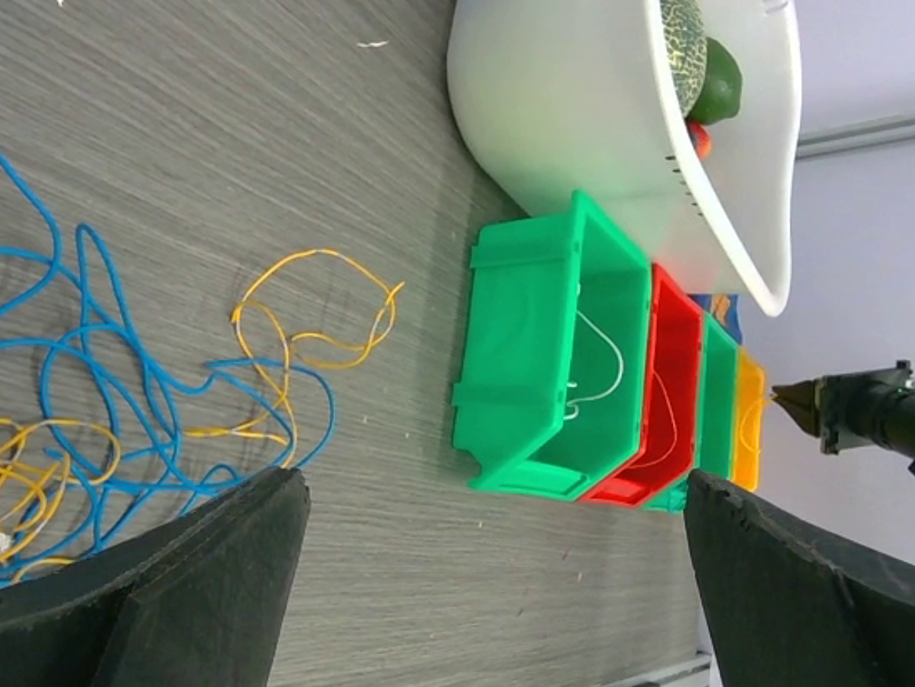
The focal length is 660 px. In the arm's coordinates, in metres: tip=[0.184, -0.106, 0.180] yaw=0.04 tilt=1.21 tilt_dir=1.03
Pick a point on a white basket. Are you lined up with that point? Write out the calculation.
White basket: pixel (560, 84)
Going straight down, the gripper lands at: (156, 459)
Offset right in the picture ≈ 0.173 m
Offset up in the picture ≈ 0.188 m
Picture right, in the arm's axes = (cos(yaw), sin(yaw)) = (cos(0.04), sin(0.04)) = (0.999, 0.040)
Picture up, in the arm's axes = (-sin(yaw), cos(yaw)) = (-0.040, 0.999)
Move = offset right × picture right + offset up × picture up = 0.173 × (0.999, 0.040) + 0.188 × (-0.040, 0.999) = (0.165, 0.195) m
Target = tip + move = (0.184, -0.106) + (0.165, 0.195) = (0.349, 0.089) m
Distance to move = √(0.165² + 0.195²) = 0.255 m
Lined up (within 0.02 m)? 0.255 ≥ 0.02, so no
